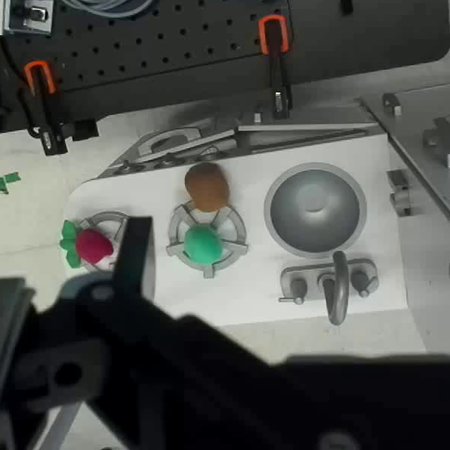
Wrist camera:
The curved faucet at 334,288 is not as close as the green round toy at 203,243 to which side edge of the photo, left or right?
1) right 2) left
2) left
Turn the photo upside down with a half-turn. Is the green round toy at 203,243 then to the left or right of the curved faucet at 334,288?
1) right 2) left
1) right
